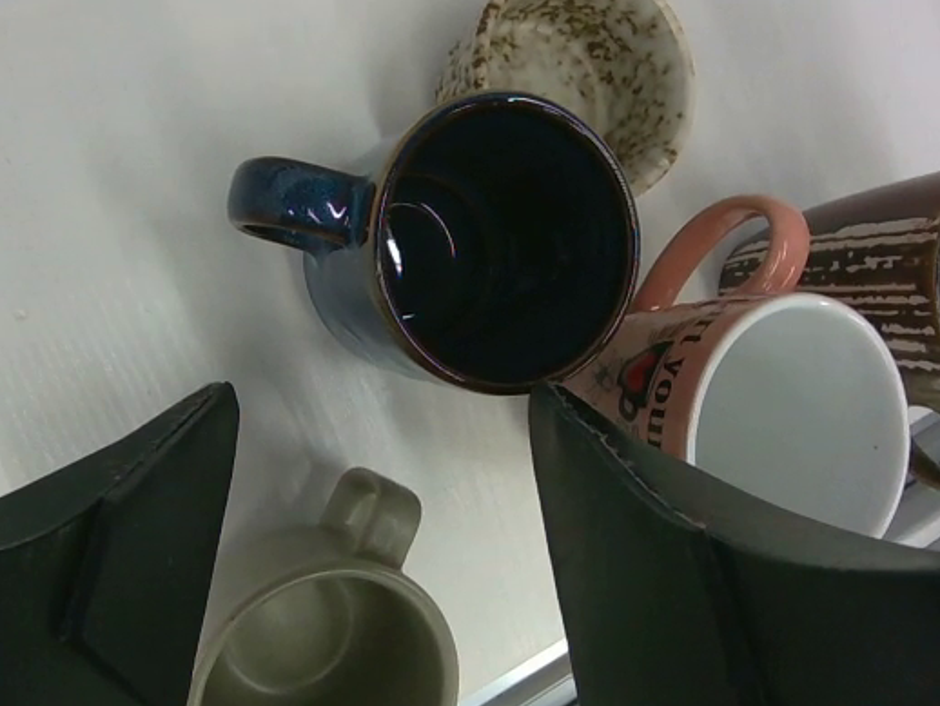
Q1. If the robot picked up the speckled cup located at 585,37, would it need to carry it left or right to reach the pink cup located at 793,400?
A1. right

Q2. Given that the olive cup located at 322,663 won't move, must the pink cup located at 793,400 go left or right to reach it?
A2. left

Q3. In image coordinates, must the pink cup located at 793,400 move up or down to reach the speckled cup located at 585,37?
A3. up

